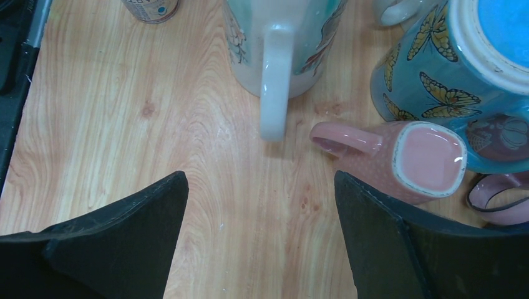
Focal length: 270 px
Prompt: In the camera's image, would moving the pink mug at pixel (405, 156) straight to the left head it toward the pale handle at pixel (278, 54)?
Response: Yes.

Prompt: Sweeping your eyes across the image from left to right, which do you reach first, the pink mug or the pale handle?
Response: The pale handle.

